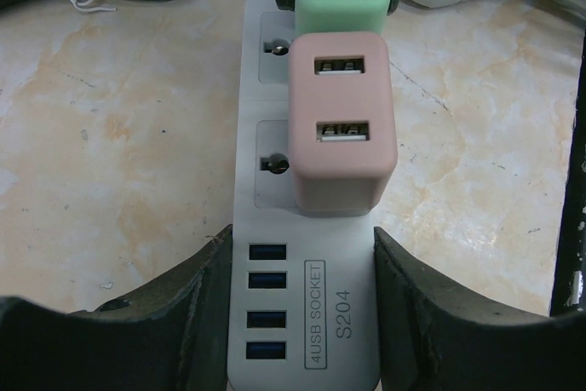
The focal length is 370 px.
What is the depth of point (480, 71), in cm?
18.9
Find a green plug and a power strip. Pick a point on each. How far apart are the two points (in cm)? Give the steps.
Green plug: pixel (335, 7), depth ≈ 9.7 cm
Power strip: pixel (302, 313), depth ≈ 11.8 cm
Offset in the image plane ≈ 8.9 cm
Depth offset = 11.8 - 9.7 = 2.1 cm
Total distance = √(offset in the image plane² + depth offset²) = √(8.9² + 2.1²) = 9.1 cm
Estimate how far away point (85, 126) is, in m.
0.171
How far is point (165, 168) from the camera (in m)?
0.166
